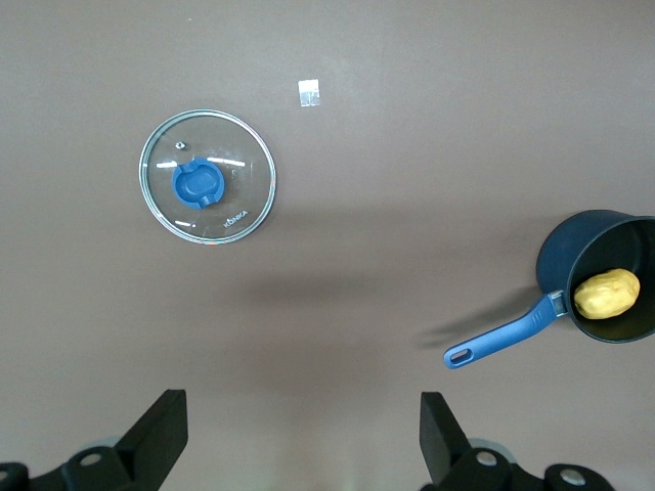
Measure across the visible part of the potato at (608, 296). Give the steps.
True size ≈ 5.6 cm
Edge pixels: (600, 275), (615, 315)
Size in the image = √((615 - 600)² + (315 - 275)²) = 43 px
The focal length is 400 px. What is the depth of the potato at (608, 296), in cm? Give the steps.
Depth = focal length × true size / size in the image = 400 × 5.6 / 43 = 52.1 cm
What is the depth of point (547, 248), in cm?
54.5
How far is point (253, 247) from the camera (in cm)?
53.7
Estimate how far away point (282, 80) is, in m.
0.483
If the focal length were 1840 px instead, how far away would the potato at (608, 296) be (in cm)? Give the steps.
Depth = focal length × true size / size in the image = 1840 × 5.6 / 43 = 239.6 cm
